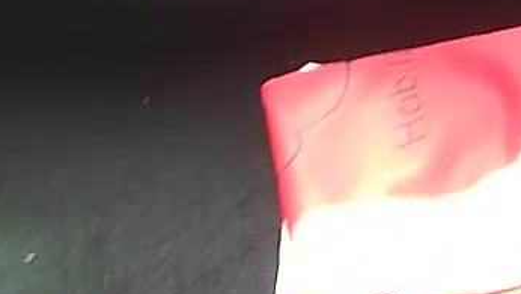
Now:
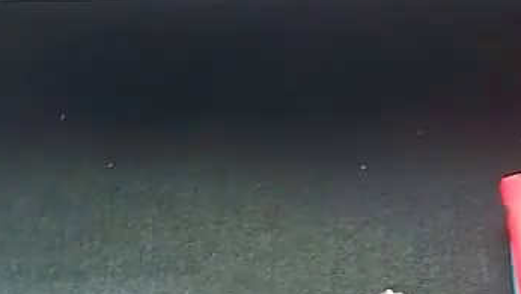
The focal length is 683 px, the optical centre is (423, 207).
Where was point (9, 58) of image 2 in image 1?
out of view
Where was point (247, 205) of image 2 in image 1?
[33, 137]
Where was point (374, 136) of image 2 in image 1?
[154, 68]
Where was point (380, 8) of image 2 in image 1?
out of view
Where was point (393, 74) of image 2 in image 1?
[169, 13]
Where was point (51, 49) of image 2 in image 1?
out of view
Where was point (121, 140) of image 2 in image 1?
out of view
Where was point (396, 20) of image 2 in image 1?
out of view
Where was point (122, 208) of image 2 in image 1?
out of view
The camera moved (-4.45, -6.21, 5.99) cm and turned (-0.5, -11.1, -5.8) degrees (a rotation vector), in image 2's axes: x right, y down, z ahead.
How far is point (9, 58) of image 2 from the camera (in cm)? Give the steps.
Match in image 1: out of view, so can't triangulate
Estimated depth ~ 42.1 cm
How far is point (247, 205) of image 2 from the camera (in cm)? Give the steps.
Match in image 1: (33, 137)
Lens distortion: small
Without the rotation = (33, 137) rotated by (0.5, 11.1, 5.8) degrees = (201, 107)
Shift in y = 107 - 205 = -98 px
Pixels from centre = 107 - 207 = -100 px
Depth = (focal length * move down - pixels from centre * move ahead) / shift = (683 * (-6.21) - (-100) * 5.99) / (-98) = (-4241.43 - (-599)) / (-98) = -3642.43 / (-98) = 37.2 cm
